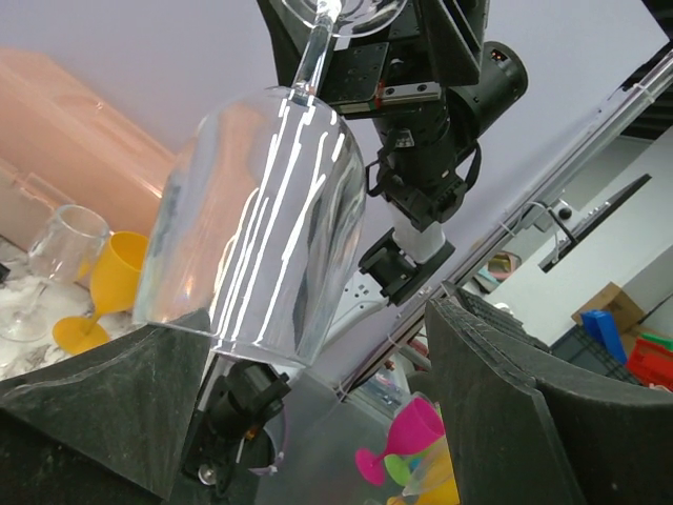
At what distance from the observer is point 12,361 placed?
490mm

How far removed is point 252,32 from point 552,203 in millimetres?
630

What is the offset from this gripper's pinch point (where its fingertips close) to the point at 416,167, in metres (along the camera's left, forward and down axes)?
(-0.069, 0.185, -0.092)

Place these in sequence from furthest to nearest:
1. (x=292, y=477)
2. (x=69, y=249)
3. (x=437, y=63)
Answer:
(x=292, y=477) > (x=69, y=249) > (x=437, y=63)

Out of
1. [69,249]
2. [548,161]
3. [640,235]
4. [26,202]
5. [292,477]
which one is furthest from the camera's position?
[640,235]

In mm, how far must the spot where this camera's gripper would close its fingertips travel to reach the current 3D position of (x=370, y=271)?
471

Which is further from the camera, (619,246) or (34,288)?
(619,246)

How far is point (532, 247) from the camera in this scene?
3.841 meters

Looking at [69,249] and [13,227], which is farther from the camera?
[13,227]

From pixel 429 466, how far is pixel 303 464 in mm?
216

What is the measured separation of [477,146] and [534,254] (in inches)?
149.82

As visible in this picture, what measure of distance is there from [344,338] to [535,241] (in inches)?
136.76

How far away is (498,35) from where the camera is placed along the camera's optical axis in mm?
697

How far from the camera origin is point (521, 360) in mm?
88

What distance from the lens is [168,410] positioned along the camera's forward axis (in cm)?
10.7

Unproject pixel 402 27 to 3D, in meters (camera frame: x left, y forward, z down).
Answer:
(-0.040, 0.261, -0.147)

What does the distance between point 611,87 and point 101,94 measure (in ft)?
3.017

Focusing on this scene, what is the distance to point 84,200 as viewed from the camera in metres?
0.593

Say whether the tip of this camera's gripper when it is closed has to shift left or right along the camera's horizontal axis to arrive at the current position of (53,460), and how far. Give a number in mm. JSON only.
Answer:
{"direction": "left", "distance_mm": 39}

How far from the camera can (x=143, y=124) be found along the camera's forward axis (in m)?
0.755

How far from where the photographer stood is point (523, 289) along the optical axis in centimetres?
360.7

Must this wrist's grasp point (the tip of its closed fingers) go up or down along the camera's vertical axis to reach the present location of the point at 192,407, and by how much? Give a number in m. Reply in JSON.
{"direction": "down", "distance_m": 0.027}

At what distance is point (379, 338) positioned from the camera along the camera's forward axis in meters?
0.931

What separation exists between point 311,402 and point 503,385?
822 mm

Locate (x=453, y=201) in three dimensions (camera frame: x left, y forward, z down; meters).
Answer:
(-0.106, 0.381, -0.052)

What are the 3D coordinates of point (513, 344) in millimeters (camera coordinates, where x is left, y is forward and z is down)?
(-42, 98, 21)

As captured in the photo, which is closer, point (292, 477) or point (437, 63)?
point (437, 63)
